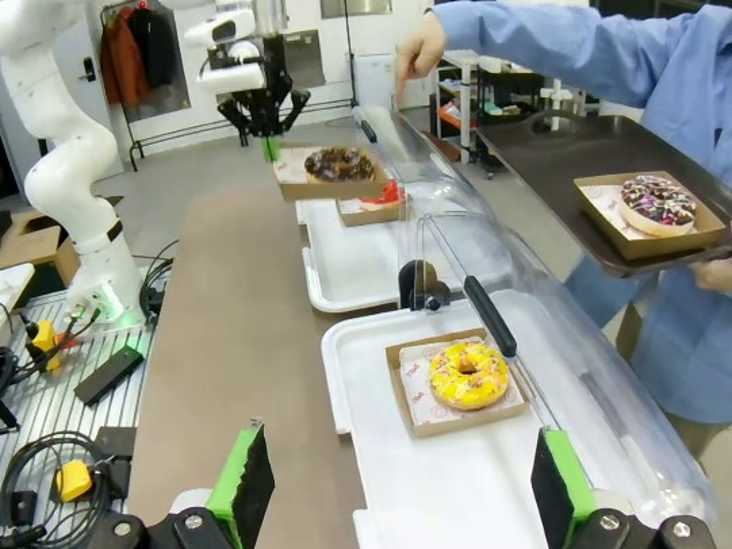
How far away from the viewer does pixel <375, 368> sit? 0.602m
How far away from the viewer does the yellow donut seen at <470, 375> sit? 0.549m
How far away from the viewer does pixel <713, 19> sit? 0.434m
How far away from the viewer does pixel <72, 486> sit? 0.612m
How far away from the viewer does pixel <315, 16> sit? 3.611m
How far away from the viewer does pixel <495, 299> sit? 0.687m
